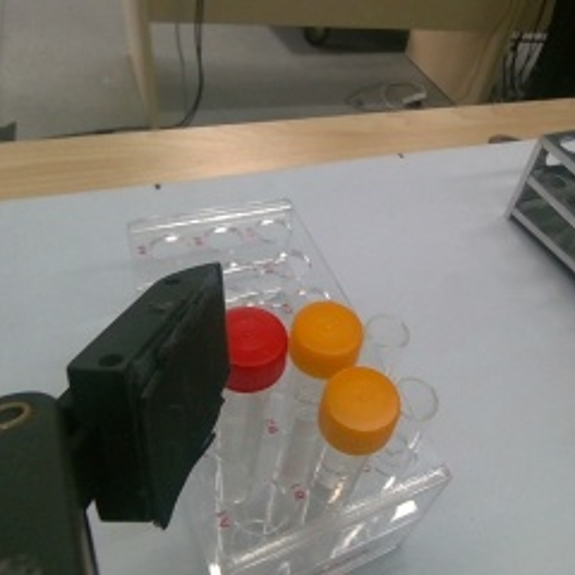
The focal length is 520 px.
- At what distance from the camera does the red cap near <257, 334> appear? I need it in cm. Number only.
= 13.5
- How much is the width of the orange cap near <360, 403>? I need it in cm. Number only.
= 1.9
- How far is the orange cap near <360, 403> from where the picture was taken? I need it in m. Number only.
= 0.133
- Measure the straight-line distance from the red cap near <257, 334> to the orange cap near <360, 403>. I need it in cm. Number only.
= 3.2
